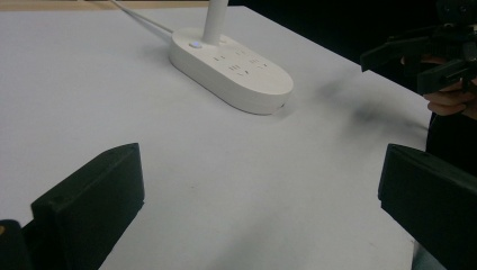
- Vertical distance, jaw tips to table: 86 millimetres
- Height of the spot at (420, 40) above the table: 116 millimetres
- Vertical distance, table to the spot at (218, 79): 24 millimetres
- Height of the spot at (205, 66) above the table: 28 millimetres
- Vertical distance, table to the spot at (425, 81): 98 millimetres
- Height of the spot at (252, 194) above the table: 0 millimetres
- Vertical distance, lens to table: 161 millimetres
